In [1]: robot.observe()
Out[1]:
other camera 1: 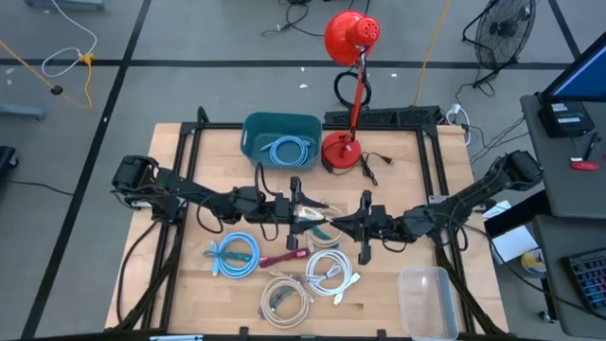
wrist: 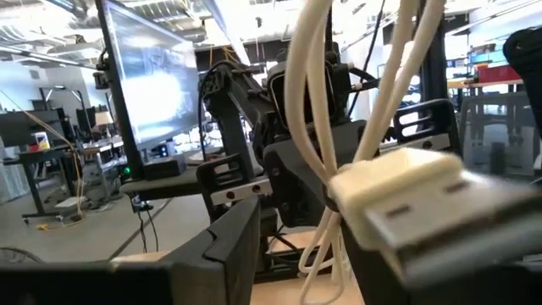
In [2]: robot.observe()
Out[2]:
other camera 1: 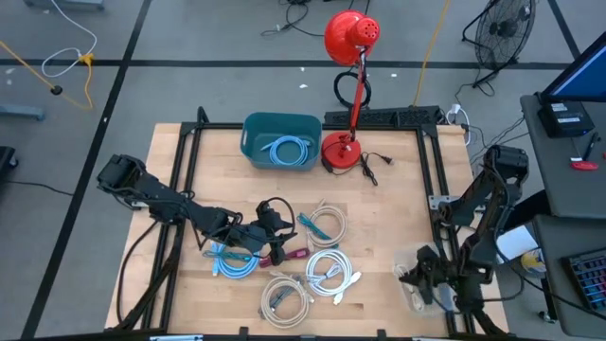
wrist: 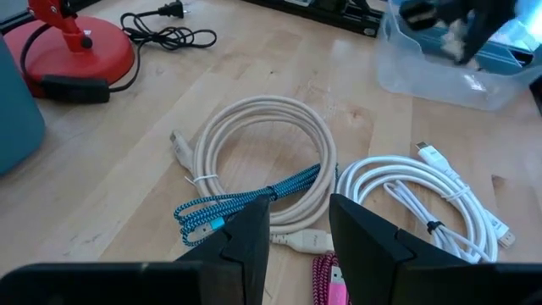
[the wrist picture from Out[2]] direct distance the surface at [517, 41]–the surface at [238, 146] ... 50 centimetres
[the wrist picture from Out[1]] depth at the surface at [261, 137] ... 31 centimetres
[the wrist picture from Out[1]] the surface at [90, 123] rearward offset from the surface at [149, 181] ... 358 centimetres
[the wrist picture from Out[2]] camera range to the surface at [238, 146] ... 30 centimetres
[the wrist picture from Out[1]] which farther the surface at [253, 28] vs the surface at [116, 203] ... The surface at [253, 28]
